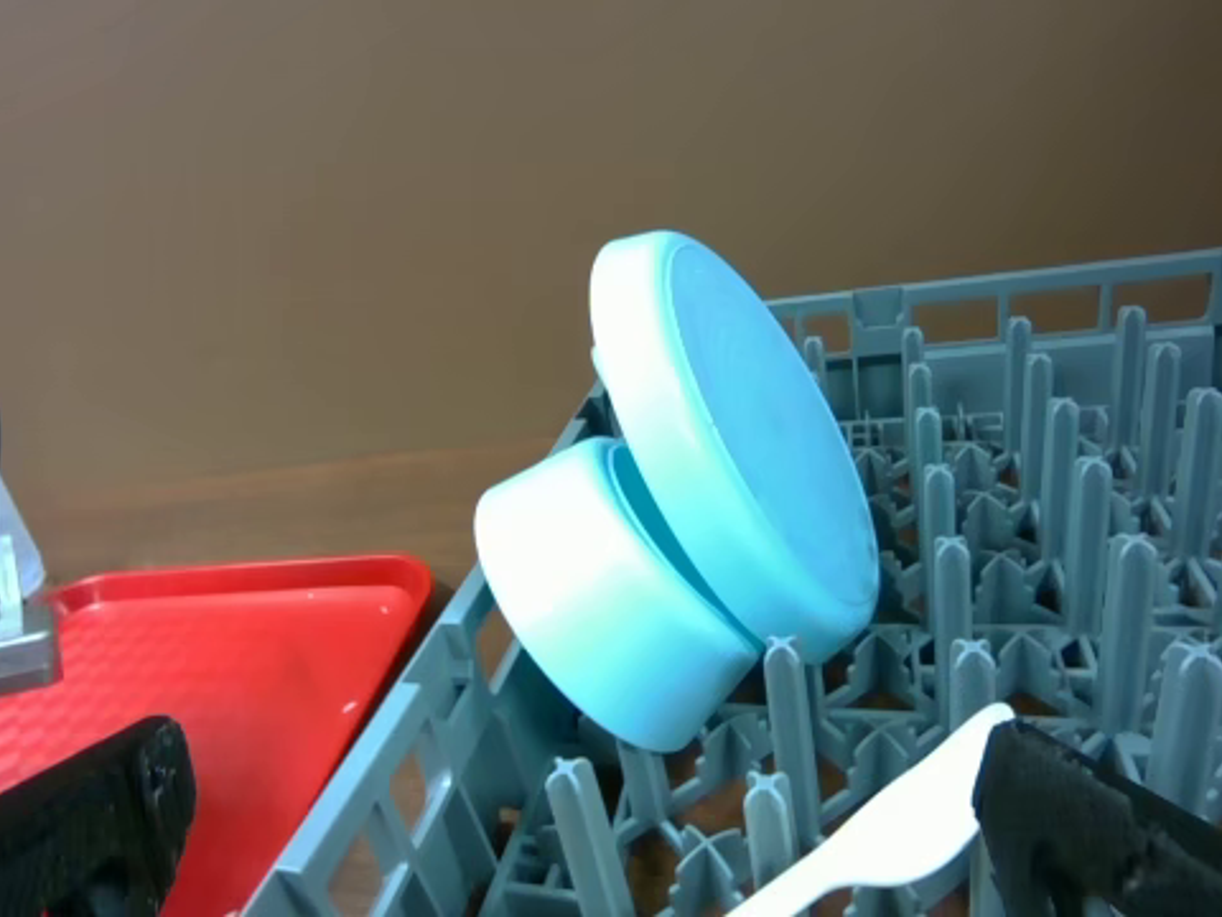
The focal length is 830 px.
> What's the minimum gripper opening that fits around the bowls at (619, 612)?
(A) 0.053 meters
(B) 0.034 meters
A
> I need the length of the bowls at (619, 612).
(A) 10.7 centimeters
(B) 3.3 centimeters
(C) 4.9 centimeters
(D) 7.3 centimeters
A
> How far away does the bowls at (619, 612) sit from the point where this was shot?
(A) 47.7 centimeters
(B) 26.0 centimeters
B
